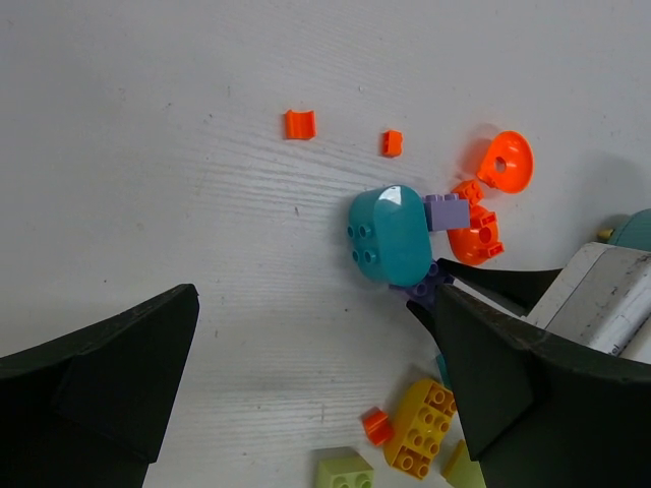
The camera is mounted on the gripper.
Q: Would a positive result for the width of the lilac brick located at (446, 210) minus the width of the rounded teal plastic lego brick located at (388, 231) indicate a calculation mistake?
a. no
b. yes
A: b
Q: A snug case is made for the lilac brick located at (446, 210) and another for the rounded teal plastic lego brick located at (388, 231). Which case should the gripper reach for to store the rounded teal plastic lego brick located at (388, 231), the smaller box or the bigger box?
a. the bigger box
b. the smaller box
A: a
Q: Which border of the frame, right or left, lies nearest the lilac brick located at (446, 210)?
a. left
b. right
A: b
